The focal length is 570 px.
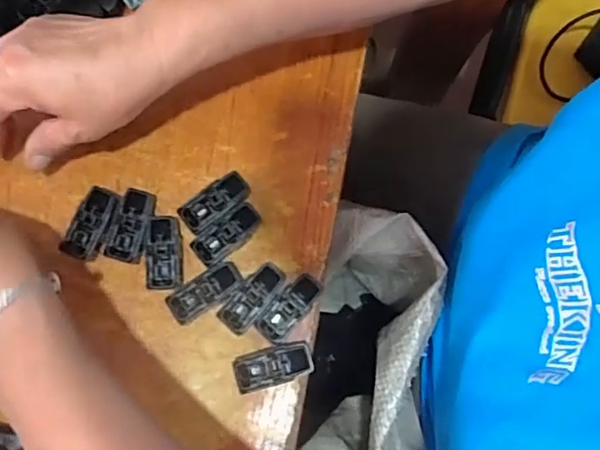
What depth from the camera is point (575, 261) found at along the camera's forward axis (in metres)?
0.293

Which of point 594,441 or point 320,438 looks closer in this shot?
point 594,441

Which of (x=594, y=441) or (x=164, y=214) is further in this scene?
(x=164, y=214)

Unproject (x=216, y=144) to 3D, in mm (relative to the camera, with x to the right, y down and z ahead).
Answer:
(-61, -59, 415)

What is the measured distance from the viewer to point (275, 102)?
1.387 ft

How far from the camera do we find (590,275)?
11.37 inches

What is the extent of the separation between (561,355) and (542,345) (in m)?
0.014

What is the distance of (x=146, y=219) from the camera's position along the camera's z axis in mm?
384

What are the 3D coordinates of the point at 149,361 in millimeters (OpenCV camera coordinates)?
(-102, 92, 384)

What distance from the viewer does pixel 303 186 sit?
0.413m

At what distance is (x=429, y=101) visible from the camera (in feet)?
2.919

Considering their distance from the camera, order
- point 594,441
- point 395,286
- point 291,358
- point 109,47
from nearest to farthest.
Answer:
point 594,441
point 109,47
point 291,358
point 395,286

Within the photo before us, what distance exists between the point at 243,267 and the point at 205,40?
0.503 ft

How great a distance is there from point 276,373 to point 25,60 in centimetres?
24.0

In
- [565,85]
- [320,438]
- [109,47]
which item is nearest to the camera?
[109,47]

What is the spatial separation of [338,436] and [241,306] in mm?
188

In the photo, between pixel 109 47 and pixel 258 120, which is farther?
pixel 258 120

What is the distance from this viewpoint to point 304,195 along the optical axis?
41.1cm

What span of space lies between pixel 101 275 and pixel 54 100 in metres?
0.127

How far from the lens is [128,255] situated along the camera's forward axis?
1.253 feet

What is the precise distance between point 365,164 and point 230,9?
222 mm

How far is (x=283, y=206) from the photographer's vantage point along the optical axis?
0.409 metres

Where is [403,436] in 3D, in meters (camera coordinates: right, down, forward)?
(0.078, 0.160, 0.438)
